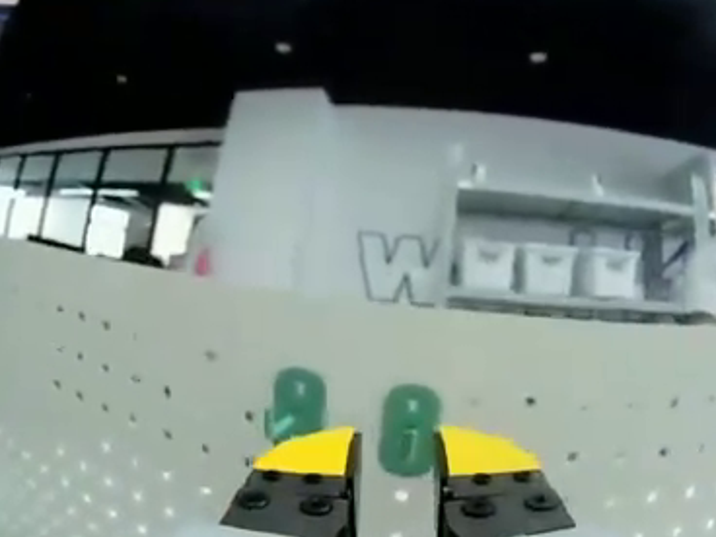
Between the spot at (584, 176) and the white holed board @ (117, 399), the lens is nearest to the white holed board @ (117, 399).
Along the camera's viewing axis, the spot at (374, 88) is 2.9 meters out.
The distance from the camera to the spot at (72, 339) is 0.2 meters.
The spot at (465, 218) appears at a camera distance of 2.6 meters.
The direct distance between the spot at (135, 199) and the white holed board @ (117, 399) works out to 4.3 meters.
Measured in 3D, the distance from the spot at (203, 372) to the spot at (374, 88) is 3.0 meters.
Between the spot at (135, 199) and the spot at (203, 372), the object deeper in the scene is the spot at (135, 199).
